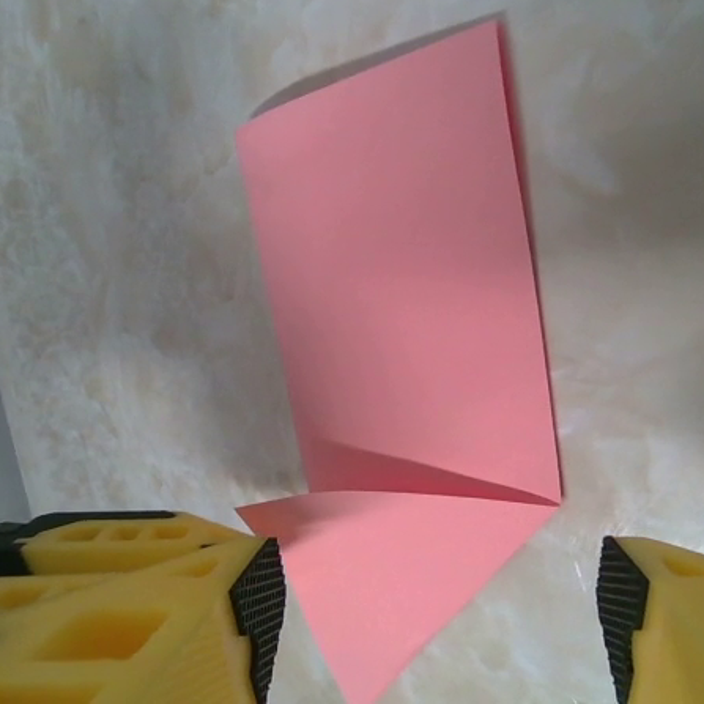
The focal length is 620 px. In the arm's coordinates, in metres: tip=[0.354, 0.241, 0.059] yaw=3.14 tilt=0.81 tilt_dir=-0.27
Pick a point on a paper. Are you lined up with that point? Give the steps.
Paper: pixel (383, 175)
Spot straight below the gripper: (607, 464)
Offset right in the image ≈ -0.065 m
Offset up in the image ≈ 0.056 m
Image right, in the arm's axes = (cos(yaw), sin(yaw)) = (cos(3.14), sin(3.14)) = (-1.000, 0.002)
Image up, in the arm's axes = (-sin(yaw), cos(yaw)) = (-0.002, -1.000)
Move = offset right × image right + offset up × image up = -0.065 × (-1.000, 0.002) + 0.056 × (-0.002, -1.000) = (0.065, -0.056) m
Target = tip + move = (0.354, 0.241) + (0.065, -0.056) = (0.419, 0.185) m
Distance to move = √(0.065² + (-0.056)²) = 0.086 m
Lined up (within 0.02 m)? 0.086 ≥ 0.02, so no
